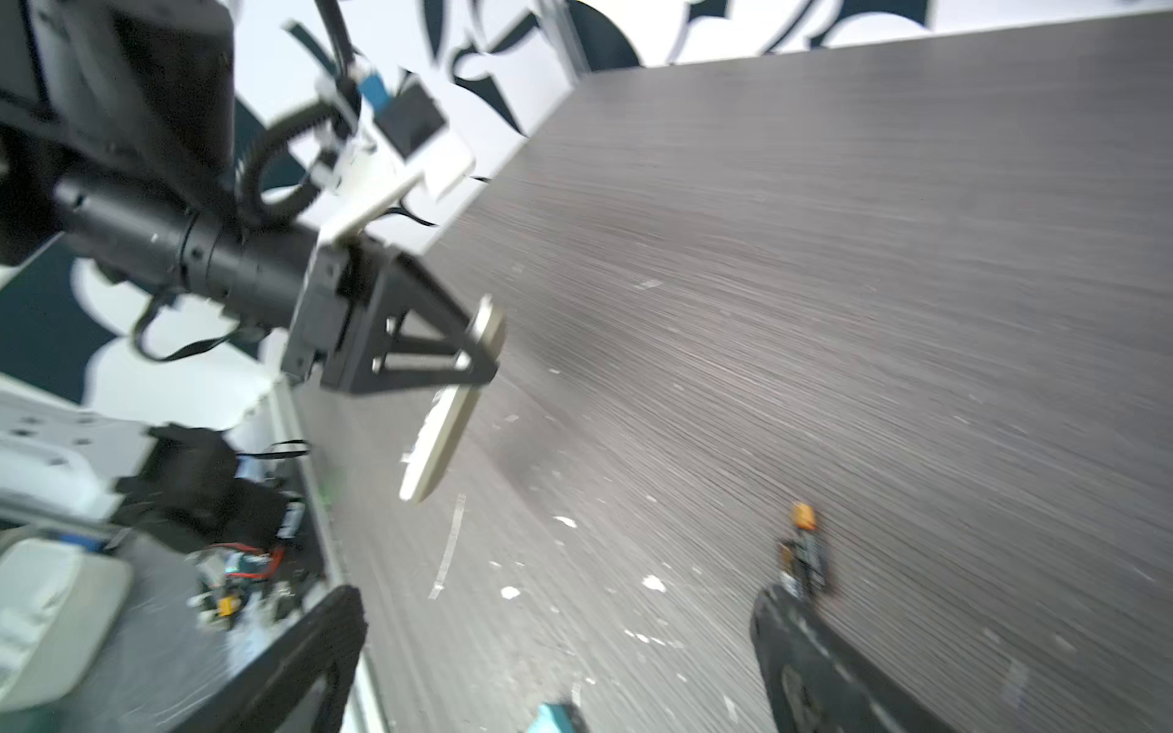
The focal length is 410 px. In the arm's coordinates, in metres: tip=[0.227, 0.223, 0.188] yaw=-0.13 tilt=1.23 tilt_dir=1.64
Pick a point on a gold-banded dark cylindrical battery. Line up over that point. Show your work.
Gold-banded dark cylindrical battery: at (804, 551)
Going straight down, the gripper lands at: (717, 682)
Offset right in the image ≈ 0.059 m
Offset up in the image ≈ 0.049 m
Image right, in the arm's axes = (cos(yaw), sin(yaw)) = (cos(-0.13), sin(-0.13)) = (0.992, -0.130)
Image up, in the arm's axes = (-sin(yaw), cos(yaw)) = (0.130, 0.992)
Move = offset right × image right + offset up × image up = 0.059 × (0.992, -0.130) + 0.049 × (0.130, 0.992) = (0.065, 0.041) m
Goal = tip + move = (0.227, 0.223) + (0.065, 0.041) = (0.292, 0.264) m
Distance to move = √(0.065² + 0.041²) = 0.077 m
Already lined up (within 0.02 m)? 0.077 ≥ 0.02, so no
